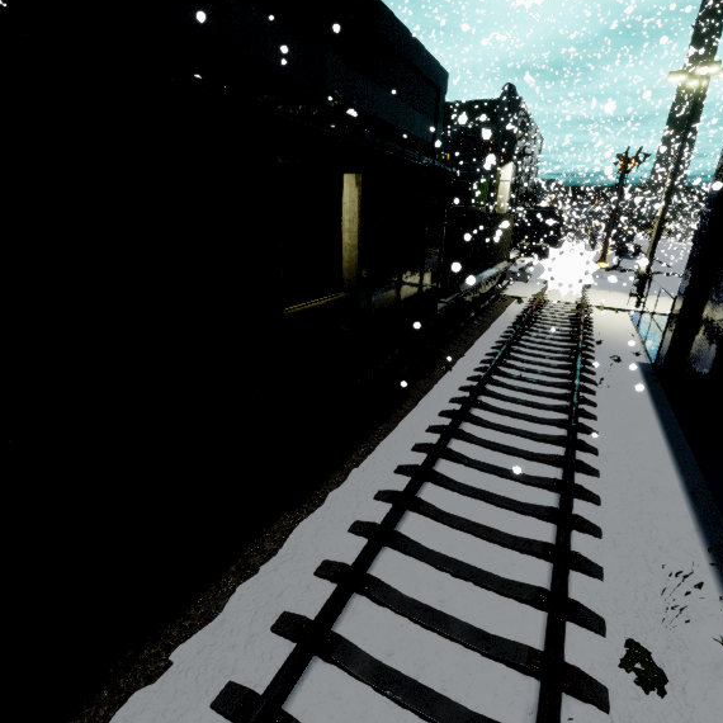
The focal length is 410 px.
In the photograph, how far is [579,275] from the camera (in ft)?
3.40

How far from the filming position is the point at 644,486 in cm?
658

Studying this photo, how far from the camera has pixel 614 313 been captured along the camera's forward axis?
1906 centimetres

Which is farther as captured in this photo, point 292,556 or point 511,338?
point 511,338

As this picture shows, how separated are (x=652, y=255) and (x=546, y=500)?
18.4 metres

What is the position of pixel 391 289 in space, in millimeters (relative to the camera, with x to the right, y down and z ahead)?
(604, -1394, 7967)

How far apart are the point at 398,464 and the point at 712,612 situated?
13.9 ft

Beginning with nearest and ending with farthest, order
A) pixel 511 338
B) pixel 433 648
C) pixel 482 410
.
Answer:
1. pixel 433 648
2. pixel 482 410
3. pixel 511 338

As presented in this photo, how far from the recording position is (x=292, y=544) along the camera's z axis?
525 centimetres

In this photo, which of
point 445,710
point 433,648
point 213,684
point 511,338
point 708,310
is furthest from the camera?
point 511,338

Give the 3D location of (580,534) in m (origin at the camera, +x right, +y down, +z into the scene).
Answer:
(2.97, 2.35, 5.35)

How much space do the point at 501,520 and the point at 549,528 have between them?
0.64 m

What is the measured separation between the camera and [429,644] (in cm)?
395

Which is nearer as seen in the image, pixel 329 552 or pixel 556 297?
pixel 329 552

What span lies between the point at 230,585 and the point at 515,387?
25.4ft

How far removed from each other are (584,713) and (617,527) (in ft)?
9.36

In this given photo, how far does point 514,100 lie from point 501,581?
155ft

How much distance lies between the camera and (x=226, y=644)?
400 centimetres

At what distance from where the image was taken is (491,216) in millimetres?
16731

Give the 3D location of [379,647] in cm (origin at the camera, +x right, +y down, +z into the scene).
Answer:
(19, 279, 390)

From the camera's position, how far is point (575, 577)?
468 cm

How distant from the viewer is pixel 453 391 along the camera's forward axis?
981 cm
